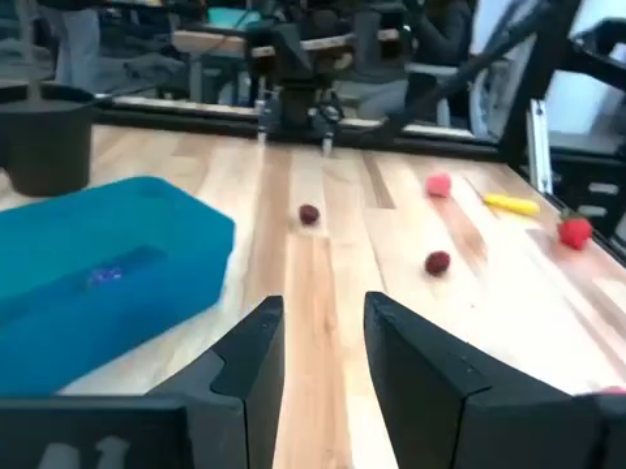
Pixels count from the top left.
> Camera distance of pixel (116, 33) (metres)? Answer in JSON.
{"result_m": 4.104}
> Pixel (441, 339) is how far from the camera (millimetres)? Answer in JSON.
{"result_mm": 79}
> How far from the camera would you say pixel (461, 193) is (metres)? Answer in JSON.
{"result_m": 0.621}
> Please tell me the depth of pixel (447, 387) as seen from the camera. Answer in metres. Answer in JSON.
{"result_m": 0.064}
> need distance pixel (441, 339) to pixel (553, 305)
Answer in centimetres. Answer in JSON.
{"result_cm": 38.6}
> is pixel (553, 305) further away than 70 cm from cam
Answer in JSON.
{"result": false}
